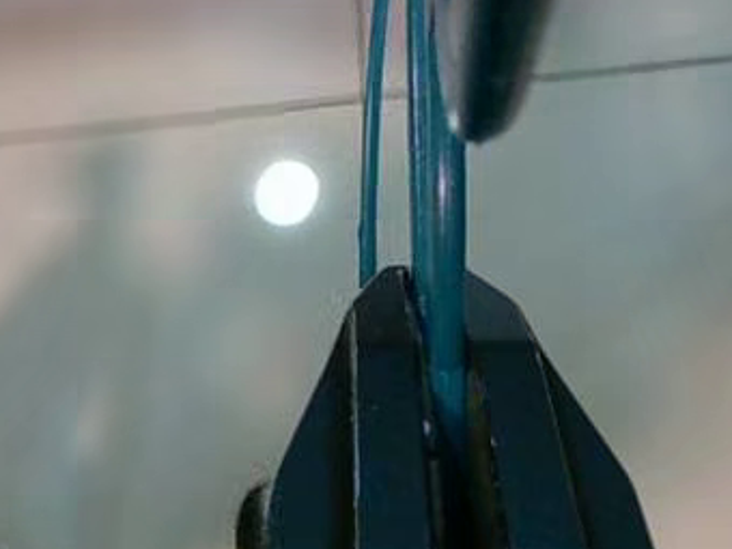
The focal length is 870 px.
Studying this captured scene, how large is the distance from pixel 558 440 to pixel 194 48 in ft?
2.75

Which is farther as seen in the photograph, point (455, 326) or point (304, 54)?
point (304, 54)

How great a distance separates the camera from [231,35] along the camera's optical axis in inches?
33.68

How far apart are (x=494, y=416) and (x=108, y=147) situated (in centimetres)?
83.4

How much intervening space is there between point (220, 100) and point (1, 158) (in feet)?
0.77

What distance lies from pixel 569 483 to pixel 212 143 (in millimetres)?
800

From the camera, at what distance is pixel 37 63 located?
87.8cm

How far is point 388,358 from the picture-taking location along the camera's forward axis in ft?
0.27

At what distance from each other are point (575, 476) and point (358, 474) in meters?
0.02

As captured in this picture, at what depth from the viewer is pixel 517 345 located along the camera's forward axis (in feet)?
0.28

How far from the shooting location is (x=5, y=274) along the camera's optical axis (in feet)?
2.79

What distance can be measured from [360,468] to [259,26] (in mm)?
831

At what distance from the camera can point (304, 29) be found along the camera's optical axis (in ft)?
2.79

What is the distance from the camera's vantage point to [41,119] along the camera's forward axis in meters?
0.87

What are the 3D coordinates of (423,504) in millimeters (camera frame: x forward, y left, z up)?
(72, -5, -18)

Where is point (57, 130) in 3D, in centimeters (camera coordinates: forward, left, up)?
(86.5, 31.2, 14.6)

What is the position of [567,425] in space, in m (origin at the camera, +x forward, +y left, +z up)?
(0.079, -0.018, -0.013)

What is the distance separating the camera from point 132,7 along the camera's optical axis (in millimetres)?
875

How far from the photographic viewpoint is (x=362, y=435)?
7.6cm
